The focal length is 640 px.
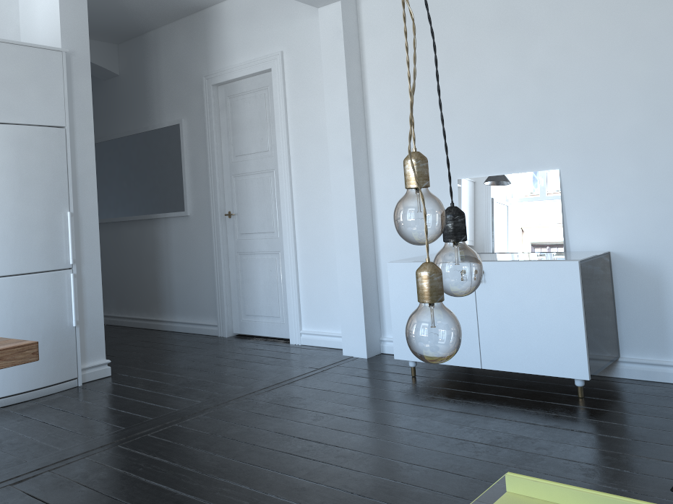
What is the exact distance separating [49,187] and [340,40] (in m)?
2.32

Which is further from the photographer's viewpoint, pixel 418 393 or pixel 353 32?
pixel 353 32

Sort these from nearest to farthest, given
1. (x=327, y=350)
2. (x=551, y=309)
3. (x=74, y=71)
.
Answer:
1. (x=551, y=309)
2. (x=74, y=71)
3. (x=327, y=350)

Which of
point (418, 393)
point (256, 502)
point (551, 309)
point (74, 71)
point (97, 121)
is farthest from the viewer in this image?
point (97, 121)

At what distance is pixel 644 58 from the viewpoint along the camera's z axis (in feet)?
11.6

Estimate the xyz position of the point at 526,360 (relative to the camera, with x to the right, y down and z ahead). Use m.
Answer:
(1.04, 0.59, 3.59)

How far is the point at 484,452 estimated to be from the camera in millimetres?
2854

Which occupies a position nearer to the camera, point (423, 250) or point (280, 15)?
point (423, 250)

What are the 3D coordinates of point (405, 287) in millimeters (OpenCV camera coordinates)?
(432, 214, 4033)

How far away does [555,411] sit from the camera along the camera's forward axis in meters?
3.32

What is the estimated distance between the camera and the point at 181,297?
6391 mm

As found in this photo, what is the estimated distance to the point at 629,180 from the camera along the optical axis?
144 inches

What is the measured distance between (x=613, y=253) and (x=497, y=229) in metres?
0.71

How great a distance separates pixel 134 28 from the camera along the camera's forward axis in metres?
6.26

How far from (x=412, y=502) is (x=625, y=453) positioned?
0.97m

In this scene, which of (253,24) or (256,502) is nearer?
(256,502)

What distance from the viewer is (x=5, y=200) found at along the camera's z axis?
160 inches

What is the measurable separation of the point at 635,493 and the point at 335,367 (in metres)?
2.39

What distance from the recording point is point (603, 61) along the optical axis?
3.67 m

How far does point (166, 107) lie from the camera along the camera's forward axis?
631 centimetres

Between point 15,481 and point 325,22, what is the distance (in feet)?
11.6

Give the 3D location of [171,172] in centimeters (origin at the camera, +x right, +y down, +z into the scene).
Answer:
(-165, -80, 630)

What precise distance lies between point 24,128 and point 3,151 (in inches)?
8.6
